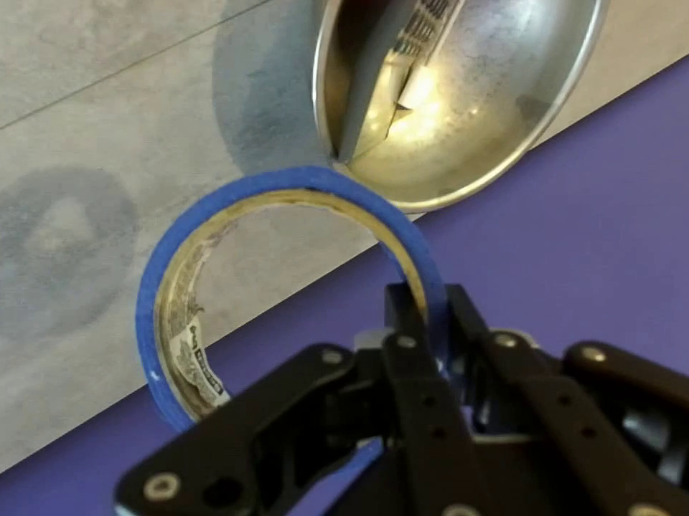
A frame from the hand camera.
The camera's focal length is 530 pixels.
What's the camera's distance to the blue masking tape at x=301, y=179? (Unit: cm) 15.1 centimeters
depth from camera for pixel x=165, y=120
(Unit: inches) 11.8 inches
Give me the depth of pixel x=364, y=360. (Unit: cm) 12.7 centimeters
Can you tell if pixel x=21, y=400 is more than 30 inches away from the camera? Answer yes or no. no
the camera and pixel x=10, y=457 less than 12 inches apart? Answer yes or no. no
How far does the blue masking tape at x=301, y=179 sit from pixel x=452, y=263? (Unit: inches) 13.4 inches
